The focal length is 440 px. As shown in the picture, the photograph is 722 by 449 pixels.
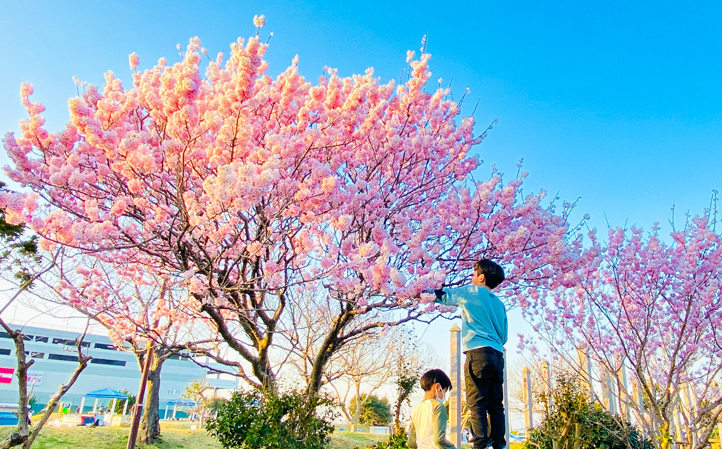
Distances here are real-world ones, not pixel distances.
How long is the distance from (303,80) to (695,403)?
8191mm

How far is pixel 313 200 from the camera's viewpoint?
403 cm

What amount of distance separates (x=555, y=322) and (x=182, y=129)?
6.08 metres

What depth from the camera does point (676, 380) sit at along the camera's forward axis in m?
5.04

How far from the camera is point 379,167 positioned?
5.03m

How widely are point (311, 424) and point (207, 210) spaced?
10.3ft

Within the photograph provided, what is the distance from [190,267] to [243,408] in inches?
80.8

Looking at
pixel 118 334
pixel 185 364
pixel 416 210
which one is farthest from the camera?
pixel 185 364

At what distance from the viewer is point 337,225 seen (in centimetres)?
411

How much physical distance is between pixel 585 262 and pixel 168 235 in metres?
4.39

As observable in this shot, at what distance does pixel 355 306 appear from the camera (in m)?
4.92

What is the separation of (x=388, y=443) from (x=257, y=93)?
479 centimetres

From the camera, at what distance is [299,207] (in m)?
4.03

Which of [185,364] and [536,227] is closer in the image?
[536,227]

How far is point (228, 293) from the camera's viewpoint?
15.3ft

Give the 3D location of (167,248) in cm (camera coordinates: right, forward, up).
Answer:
(-191, 432, -23)

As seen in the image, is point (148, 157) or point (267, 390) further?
point (267, 390)

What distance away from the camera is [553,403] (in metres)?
6.45

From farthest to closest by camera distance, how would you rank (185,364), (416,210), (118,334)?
(185,364) → (118,334) → (416,210)

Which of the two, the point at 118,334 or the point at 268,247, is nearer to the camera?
the point at 268,247

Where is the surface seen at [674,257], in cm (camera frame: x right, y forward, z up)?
(433, 604, -45)

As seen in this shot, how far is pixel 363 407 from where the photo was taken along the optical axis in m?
17.2

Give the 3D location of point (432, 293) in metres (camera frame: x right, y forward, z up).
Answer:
(0.54, 3.29, -0.52)
